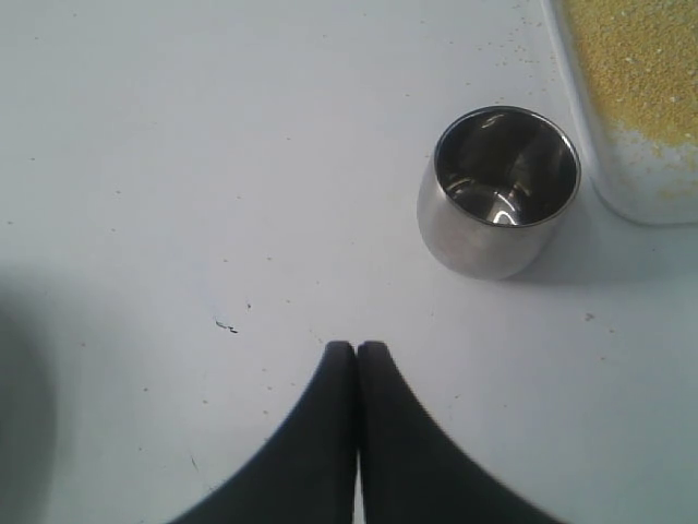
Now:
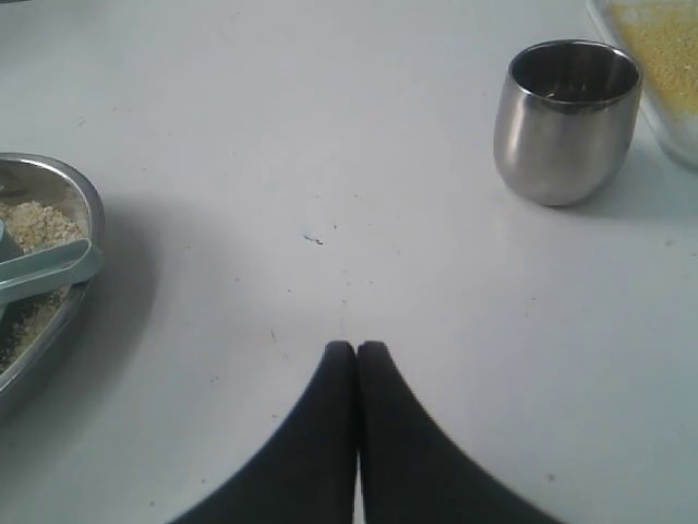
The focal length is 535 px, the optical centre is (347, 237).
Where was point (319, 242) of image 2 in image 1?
[232, 330]
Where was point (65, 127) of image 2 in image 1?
out of view
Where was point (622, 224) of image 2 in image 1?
[545, 293]
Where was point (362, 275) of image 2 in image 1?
[283, 375]
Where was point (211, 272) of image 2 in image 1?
[114, 380]
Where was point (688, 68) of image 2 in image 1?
[629, 60]
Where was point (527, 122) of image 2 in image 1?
[455, 223]
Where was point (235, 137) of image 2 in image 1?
[119, 164]
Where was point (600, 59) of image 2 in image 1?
[537, 129]
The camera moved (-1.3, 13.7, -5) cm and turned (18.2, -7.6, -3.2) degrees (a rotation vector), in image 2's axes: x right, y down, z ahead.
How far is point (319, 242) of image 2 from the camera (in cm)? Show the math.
Same point in image 1: (232, 330)
Lens distortion: small
Corrected for the turn = (232, 330) rotated by (-18.2, 7.6, 3.2) degrees = (286, 512)
Parallax in y = 512 - 242 = 270 px
Pixels from centre = 512 - 237 = 275 px
Depth = (focal length × move down - pixels from centre × move ahead) / parallax = (535 × 13.7 - 275 × (-5)) / 270 = (7329.5 - (-1375)) / 270 = 8704.5 / 270 = 32.2 cm
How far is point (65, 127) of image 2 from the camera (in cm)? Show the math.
Same point in image 1: out of view, so can't triangulate
Estimated depth ≈ 44.4 cm
